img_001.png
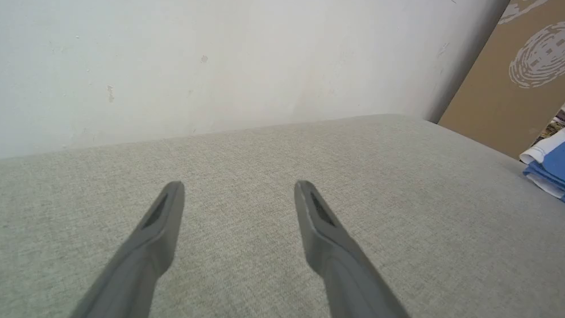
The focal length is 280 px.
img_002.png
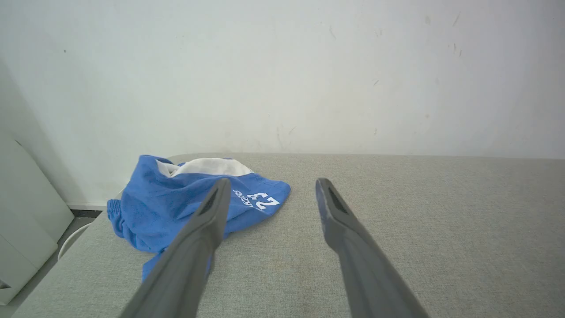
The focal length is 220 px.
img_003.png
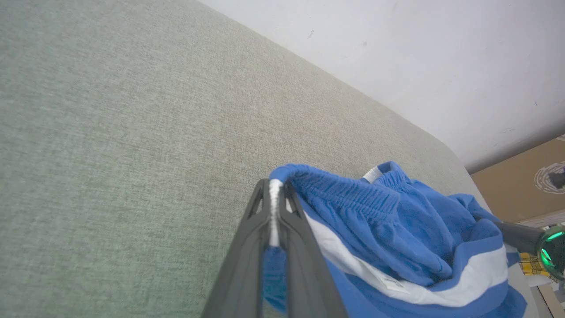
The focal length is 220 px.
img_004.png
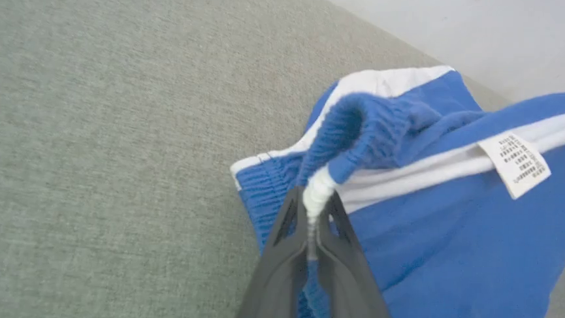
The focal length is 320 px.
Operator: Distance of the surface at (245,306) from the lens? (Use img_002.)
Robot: Looks like 0.213 metres.
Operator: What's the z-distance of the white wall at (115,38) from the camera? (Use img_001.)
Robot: Depth: 0.305 metres.
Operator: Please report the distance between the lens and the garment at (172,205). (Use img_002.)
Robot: It's about 0.236 metres away.
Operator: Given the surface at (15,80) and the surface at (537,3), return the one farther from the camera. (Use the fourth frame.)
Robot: That would be the surface at (537,3).
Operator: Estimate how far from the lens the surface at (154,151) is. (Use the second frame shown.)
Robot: Around 0.672 metres.
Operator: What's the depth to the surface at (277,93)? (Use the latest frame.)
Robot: It's 0.211 metres away.
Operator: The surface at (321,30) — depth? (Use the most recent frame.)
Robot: Maybe 0.281 metres.
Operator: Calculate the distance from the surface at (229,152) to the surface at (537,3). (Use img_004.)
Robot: Somewhere around 0.541 metres.
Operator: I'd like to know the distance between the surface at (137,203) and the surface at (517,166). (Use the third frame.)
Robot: 1.297 metres or so.
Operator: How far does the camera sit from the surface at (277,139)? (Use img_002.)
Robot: Somewhere near 0.631 metres.
